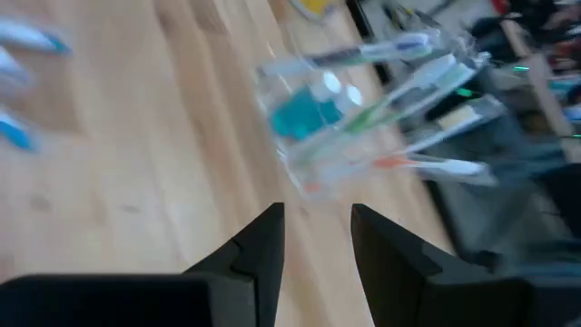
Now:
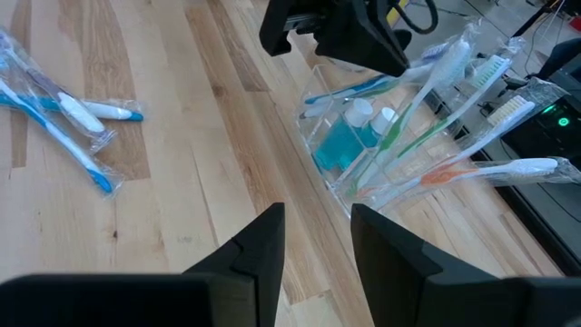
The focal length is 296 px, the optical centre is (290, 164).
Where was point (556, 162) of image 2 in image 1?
[478, 166]
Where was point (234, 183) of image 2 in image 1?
[184, 144]
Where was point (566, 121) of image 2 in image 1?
[467, 91]
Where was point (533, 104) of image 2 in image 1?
[479, 116]
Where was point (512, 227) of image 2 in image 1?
[420, 196]
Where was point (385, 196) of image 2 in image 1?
[335, 172]
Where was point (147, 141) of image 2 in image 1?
[75, 82]
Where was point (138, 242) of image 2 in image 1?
[72, 212]
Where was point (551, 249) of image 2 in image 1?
[442, 214]
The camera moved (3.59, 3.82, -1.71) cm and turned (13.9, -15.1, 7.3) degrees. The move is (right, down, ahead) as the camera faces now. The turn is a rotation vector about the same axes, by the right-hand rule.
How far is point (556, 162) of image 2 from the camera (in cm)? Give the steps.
In image 1: (478, 166)
Lens distortion: small
Without the rotation = (478, 166) rotated by (-13.9, 15.1, -7.3) degrees = (624, 212)
Disparity in x = 624 − 556 = 68 px
Pixels from centre = 624 − 290 = 334 px
Depth = (focal length × move right − pixels from centre × move ahead) ÷ disparity = (296 × 3.59 − 334 × (-1.71)) ÷ 68 = (1062.64 − (-571.14)) ÷ 68 = 1633.78 ÷ 68 = 24.0 cm
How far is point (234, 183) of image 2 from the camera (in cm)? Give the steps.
In image 1: (184, 144)
Lens distortion: small
Without the rotation = (184, 144) rotated by (-13.9, 15.1, -7.3) degrees = (268, 224)
Disparity in y = 224 − 183 = 41 px
Pixels from centre = 224 − 164 = 60 px
Depth = (focal length × move down − pixels from centre × move ahead) ÷ disparity = (296 × 3.82 − 60 × (-1.71)) ÷ 41 = (1130.72 − (-102.6)) ÷ 41 = 1233.32 ÷ 41 = 30.1 cm
